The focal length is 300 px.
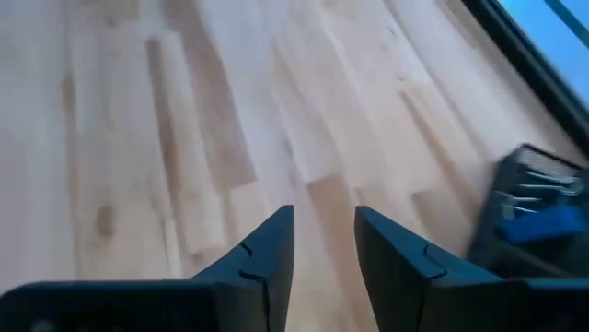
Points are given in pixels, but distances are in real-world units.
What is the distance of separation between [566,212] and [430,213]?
0.102 meters

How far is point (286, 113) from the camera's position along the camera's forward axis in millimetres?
323

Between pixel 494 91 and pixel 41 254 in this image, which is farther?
pixel 494 91

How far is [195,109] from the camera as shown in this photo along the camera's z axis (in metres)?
0.327

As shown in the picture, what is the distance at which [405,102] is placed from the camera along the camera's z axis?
32.5 cm

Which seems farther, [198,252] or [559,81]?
[559,81]

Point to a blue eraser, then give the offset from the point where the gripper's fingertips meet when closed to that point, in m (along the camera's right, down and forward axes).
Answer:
(543, 224), offset (0.191, 0.030, 0.136)

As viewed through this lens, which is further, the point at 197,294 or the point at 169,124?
the point at 169,124

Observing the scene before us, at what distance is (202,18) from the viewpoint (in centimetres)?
37.7

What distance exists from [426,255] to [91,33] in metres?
0.461

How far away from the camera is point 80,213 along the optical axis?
286mm

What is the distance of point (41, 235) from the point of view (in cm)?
27.8

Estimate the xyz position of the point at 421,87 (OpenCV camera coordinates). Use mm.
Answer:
(135, -88, 333)

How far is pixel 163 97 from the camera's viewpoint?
0.334 m

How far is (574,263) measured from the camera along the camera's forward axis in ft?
0.804

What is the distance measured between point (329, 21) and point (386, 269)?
1.180ft

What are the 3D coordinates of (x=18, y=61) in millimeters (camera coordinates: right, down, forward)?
(-340, -126, 357)

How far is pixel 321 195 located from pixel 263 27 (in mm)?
227
